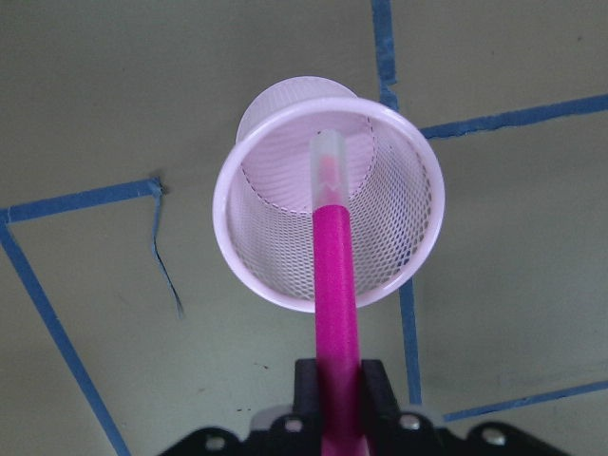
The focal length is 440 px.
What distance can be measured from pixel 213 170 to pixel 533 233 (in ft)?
0.703

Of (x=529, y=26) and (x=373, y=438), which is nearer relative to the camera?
(x=373, y=438)

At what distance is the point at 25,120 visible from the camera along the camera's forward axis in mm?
237

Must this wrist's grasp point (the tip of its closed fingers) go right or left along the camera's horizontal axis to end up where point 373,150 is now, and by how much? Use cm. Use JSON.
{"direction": "right", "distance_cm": 2.7}

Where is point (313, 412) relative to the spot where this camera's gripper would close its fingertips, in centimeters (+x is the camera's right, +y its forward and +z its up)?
(-1.0, -4.0, 0.7)

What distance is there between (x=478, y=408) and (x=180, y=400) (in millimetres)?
242

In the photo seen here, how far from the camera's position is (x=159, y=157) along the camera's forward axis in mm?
252

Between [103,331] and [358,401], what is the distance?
219mm

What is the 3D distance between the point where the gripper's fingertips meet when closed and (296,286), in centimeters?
5.2

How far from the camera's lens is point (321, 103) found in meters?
0.153

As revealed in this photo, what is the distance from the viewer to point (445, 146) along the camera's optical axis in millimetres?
265

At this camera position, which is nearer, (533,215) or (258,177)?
(258,177)

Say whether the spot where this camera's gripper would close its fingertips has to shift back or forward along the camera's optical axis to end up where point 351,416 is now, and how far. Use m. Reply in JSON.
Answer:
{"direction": "back", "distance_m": 0.019}

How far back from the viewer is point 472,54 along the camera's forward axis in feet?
0.799

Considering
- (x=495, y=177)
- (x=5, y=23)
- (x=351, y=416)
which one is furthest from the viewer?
(x=495, y=177)

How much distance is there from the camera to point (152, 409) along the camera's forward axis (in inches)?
13.17

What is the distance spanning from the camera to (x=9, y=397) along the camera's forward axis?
1.038 ft

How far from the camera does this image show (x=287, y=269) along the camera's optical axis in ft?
0.686

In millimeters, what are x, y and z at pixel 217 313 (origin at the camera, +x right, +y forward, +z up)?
(-61, 302, -58)

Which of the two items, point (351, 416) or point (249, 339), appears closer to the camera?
point (351, 416)

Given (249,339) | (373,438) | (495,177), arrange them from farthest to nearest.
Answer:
(249,339) > (495,177) > (373,438)

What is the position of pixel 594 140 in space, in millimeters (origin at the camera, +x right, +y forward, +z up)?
(179, 273, 55)

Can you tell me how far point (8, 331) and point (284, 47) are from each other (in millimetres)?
255

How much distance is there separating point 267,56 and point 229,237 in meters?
0.113

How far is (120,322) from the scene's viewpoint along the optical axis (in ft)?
0.977

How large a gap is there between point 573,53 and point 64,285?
0.336m

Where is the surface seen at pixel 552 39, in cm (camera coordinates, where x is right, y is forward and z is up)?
(13.7, 24.4, 10.5)
